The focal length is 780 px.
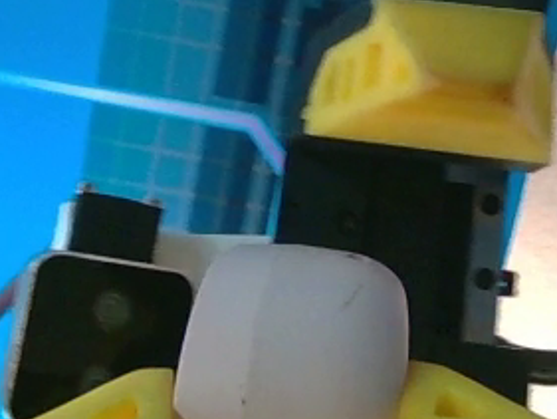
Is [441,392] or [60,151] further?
[60,151]

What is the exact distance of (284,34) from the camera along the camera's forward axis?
2.393 feet

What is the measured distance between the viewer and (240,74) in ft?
2.414

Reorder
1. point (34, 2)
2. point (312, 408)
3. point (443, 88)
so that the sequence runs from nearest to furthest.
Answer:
point (312, 408) < point (443, 88) < point (34, 2)

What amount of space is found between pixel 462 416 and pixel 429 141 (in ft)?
0.264

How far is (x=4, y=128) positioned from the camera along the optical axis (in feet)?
2.411

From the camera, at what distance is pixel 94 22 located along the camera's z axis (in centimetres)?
71.7

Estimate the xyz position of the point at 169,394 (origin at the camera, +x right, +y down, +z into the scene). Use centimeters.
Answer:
(-1.2, 2.0, 8.6)

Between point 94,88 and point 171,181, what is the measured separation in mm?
116

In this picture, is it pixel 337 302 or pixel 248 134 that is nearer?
pixel 337 302

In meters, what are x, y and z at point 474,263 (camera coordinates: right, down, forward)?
(0.050, 0.013, 0.201)

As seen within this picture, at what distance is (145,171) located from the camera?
2.466ft

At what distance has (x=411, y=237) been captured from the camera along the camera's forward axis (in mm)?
203

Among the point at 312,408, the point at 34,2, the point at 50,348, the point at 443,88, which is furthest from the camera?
the point at 34,2

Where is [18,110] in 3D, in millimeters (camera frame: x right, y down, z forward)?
(-247, -95, 732)

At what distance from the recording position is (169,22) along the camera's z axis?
721mm

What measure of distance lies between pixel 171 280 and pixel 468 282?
75mm

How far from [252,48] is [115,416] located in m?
0.672

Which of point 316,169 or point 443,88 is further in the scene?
point 316,169

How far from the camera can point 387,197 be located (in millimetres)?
200

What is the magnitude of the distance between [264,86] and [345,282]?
2.175ft

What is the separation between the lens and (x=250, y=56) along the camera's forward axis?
732 millimetres
